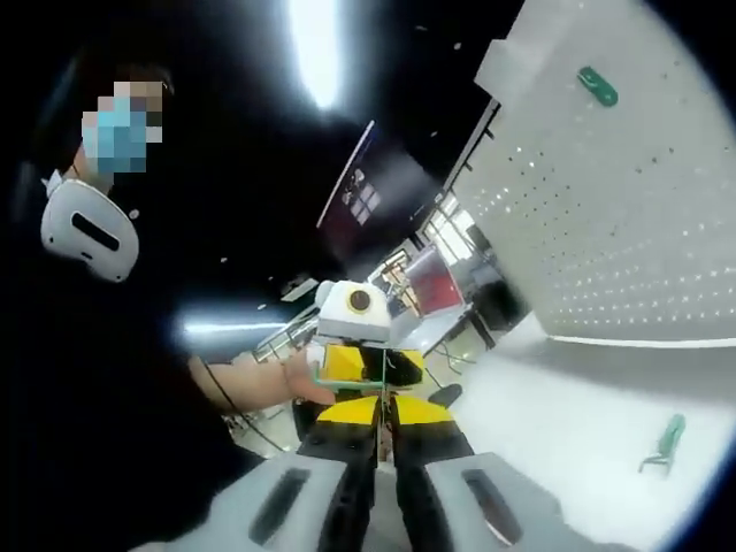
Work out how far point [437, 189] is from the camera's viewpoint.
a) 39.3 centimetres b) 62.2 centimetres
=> b)
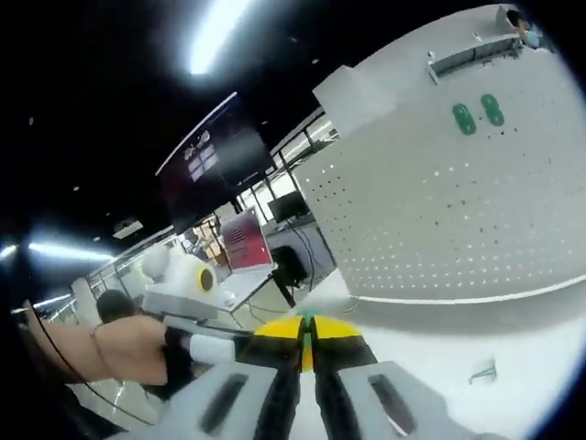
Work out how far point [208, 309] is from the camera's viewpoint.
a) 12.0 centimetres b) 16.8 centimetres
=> b)
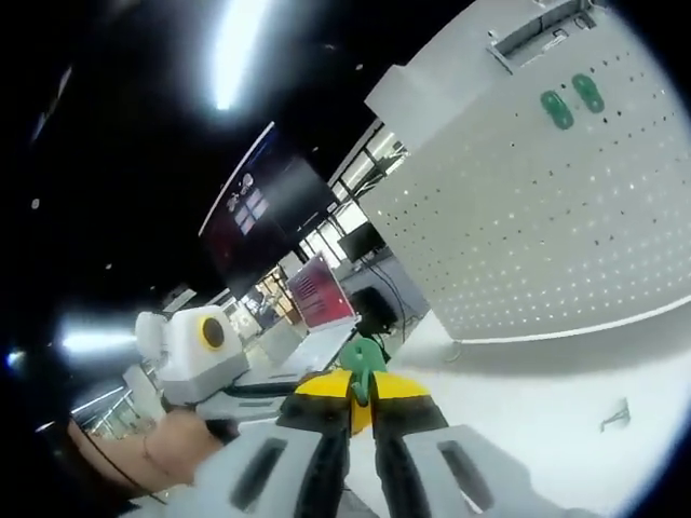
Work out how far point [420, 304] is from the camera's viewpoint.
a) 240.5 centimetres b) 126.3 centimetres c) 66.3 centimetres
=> a)
